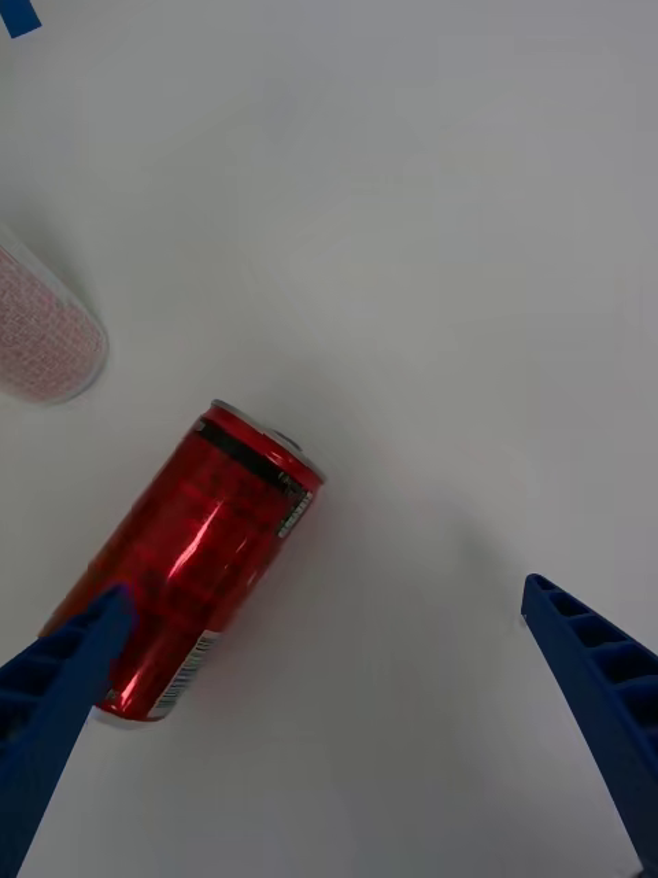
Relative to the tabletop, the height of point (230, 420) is 5 cm.
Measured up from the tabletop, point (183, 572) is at 5 cm.
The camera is 22 cm above the tabletop.
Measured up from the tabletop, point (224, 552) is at 5 cm.
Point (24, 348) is 5 cm above the tabletop.
